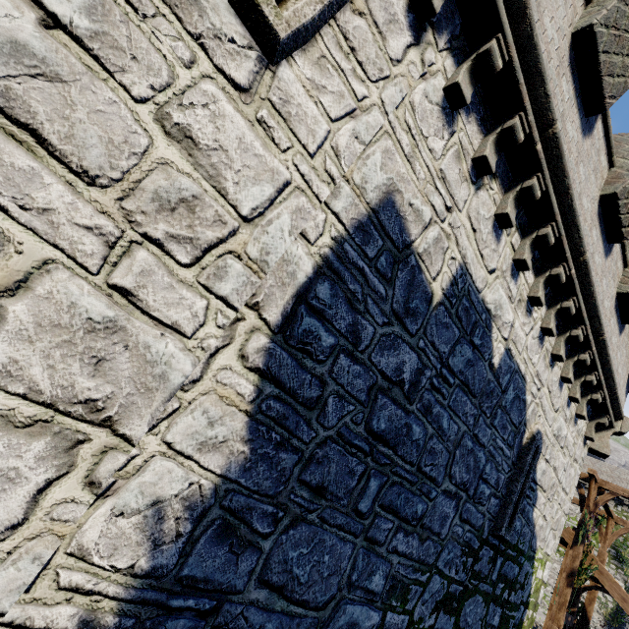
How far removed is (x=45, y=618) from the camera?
2.04 metres

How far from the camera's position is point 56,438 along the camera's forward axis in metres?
1.95

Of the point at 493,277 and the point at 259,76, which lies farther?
the point at 493,277

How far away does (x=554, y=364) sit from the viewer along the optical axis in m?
7.18

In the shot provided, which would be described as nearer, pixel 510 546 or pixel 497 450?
pixel 497 450

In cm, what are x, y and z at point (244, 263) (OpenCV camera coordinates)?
(-57, -41, 255)

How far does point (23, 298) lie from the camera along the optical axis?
70.7 inches

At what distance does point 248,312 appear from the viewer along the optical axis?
2648 mm

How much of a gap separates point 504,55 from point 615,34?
2.44m

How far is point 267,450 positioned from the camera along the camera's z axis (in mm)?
2904

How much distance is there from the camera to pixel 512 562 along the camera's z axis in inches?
272

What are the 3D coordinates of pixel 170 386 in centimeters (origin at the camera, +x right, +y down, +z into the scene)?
(-106, 53, 231)

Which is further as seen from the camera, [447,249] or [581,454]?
[581,454]

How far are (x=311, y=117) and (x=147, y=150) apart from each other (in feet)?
4.71

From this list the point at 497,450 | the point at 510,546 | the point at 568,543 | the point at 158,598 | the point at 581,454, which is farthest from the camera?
the point at 568,543

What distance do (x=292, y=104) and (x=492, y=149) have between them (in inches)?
128

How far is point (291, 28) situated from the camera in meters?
2.44

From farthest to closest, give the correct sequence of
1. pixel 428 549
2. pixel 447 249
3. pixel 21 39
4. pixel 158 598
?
pixel 428 549, pixel 447 249, pixel 158 598, pixel 21 39

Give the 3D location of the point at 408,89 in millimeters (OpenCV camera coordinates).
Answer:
(1029, -2463, 3449)

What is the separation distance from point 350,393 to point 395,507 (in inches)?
76.6

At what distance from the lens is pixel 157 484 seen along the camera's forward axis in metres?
2.36

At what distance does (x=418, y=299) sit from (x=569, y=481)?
9070 mm

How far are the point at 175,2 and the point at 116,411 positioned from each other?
2755mm
